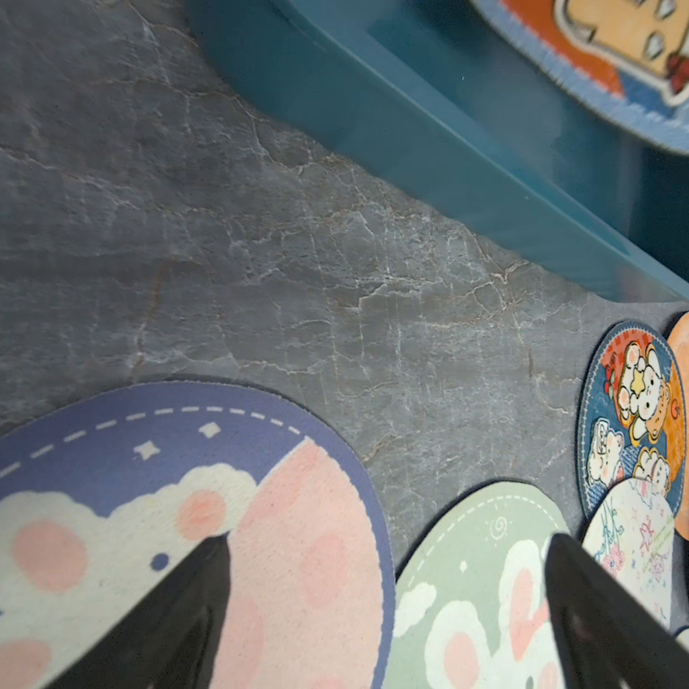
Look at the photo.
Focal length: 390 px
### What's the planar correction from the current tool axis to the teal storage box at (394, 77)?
0.005 meters right, 0.100 meters up.

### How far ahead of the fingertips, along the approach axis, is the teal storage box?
Approx. 0.057 meters.

